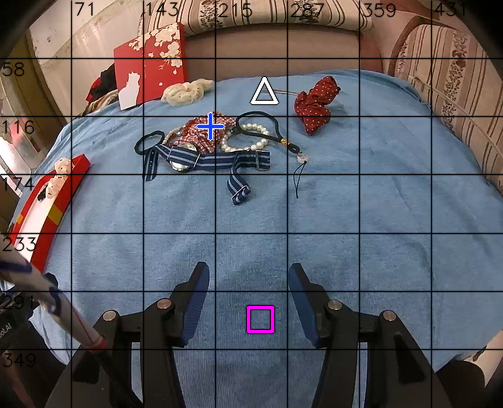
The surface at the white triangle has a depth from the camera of 33.4 centimetres.
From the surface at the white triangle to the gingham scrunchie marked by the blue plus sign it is 19.8 centimetres.
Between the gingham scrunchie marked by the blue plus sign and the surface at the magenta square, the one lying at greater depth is the gingham scrunchie marked by the blue plus sign.
